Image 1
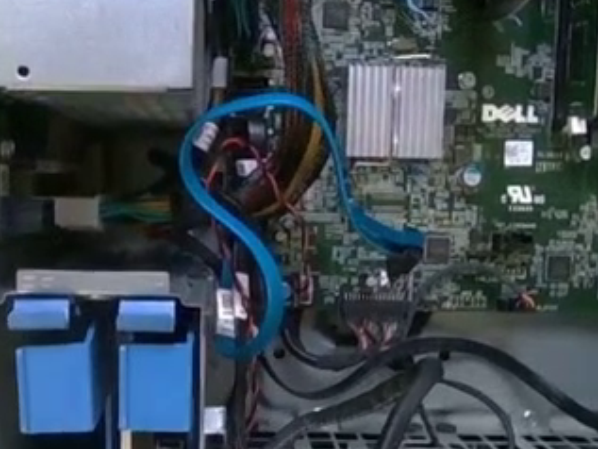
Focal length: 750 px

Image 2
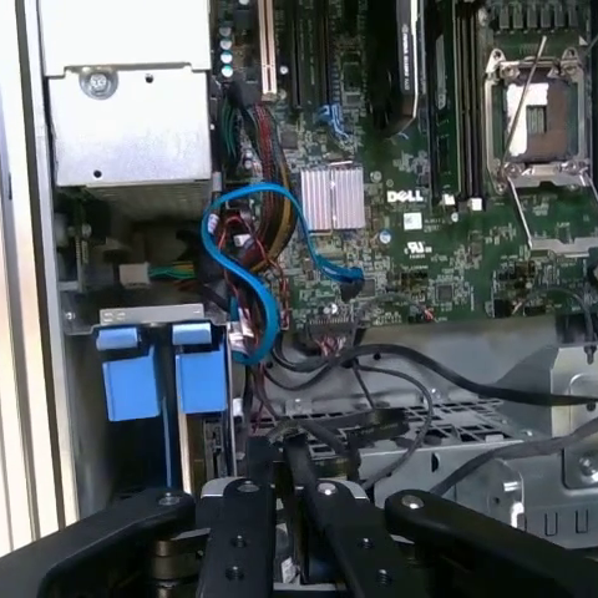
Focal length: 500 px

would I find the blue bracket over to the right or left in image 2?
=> left
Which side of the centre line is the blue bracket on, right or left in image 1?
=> left
